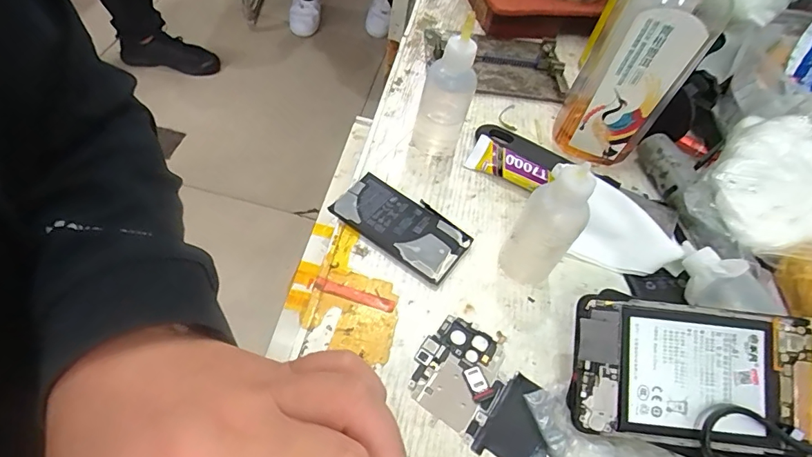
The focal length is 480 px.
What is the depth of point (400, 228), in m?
0.309
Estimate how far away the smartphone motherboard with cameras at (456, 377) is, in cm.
26.5
